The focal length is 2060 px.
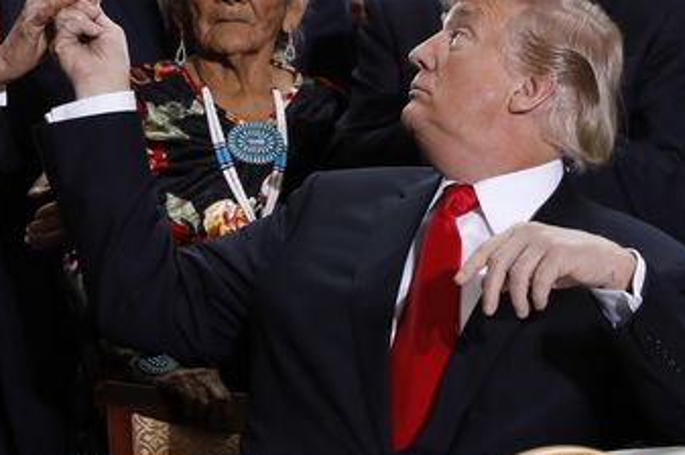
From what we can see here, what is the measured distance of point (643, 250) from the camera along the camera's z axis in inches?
111

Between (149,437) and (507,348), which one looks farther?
(149,437)

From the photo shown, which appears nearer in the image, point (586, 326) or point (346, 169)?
point (586, 326)

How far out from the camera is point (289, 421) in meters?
2.81

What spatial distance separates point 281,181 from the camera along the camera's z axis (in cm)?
354

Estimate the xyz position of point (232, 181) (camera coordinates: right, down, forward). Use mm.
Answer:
(-185, -77, 3481)

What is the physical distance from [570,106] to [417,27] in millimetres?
786

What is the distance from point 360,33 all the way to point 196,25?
32 centimetres

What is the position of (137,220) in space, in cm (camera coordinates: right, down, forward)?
(-28, -1, 278)

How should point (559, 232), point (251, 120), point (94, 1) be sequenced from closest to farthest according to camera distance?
point (559, 232)
point (94, 1)
point (251, 120)

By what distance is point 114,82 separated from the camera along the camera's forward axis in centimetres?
276

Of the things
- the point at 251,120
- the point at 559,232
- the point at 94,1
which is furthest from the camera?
the point at 251,120

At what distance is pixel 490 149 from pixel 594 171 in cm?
58

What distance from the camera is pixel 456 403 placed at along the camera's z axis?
2.72 meters

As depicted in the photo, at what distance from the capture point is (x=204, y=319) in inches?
116

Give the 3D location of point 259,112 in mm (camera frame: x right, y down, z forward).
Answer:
(-146, -201, 3590)

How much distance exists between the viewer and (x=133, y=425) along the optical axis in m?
3.28

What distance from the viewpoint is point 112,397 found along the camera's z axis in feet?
10.8

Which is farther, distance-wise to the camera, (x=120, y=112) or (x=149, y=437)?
(x=149, y=437)

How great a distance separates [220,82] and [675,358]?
1.31 meters

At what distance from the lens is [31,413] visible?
345cm

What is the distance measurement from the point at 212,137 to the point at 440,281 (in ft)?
2.77

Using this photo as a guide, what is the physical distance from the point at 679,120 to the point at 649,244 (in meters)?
0.78
